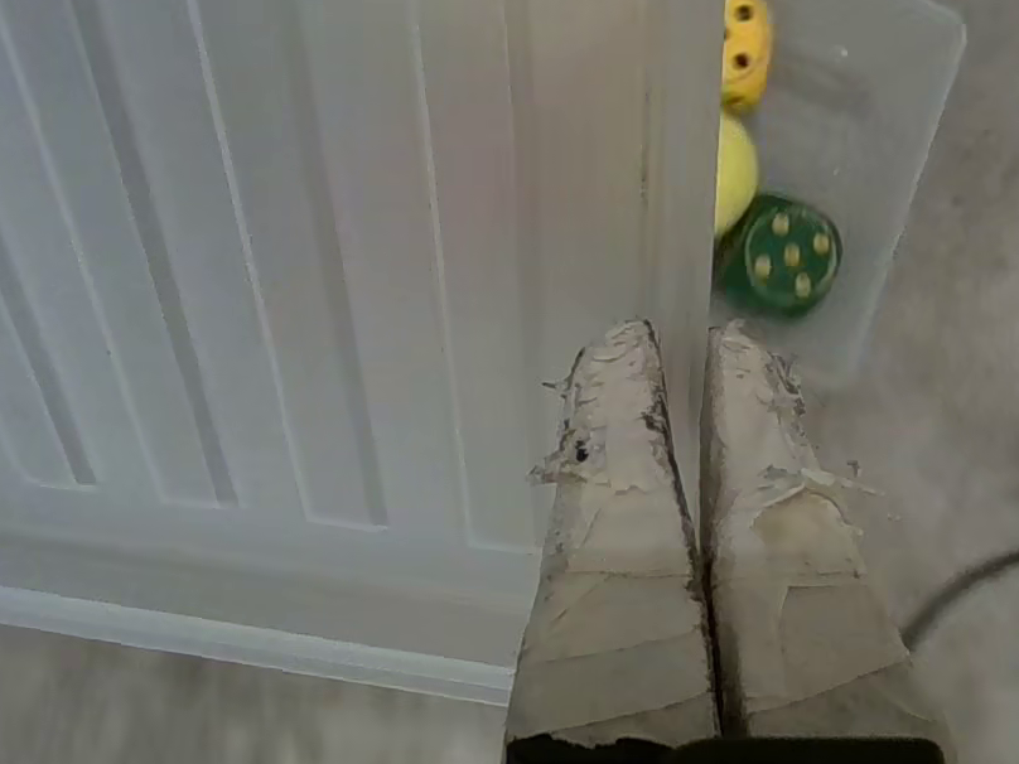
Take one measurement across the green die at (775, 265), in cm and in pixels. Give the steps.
Actual size ≈ 6.1 cm
Opposite edges: (757, 309), (802, 203)
Size in pixels = √((802 - 757)² + (309 - 203)²) = 115 px
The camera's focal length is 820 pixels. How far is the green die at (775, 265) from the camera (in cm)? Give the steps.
Depth = focal length × actual size / size in pixels = 820 × 6.1 / 115 = 43.5 cm
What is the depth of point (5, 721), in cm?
41.0
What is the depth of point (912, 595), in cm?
47.9
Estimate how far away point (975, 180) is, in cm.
47.4
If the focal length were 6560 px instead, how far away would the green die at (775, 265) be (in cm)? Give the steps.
Depth = focal length × actual size / size in pixels = 6560 × 6.1 / 115 = 348.0 cm
